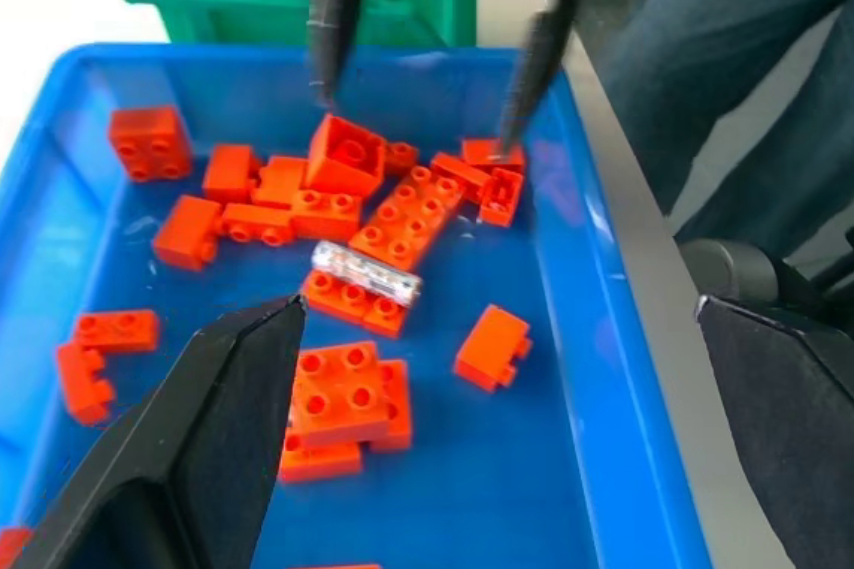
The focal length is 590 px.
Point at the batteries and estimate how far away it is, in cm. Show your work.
Location: (368, 272)
Edge pixels: (313, 250), (418, 294)
Apparent span = sqrt((418 - 313)^2 + (294 - 250)^2) = 114 px
True span: about 4.6 cm
Depth = focal length * true span / apparent span = 590 * 4.6 / 114 = 23.8 cm
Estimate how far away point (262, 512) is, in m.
0.08
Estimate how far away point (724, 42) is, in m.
0.64
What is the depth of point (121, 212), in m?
0.27
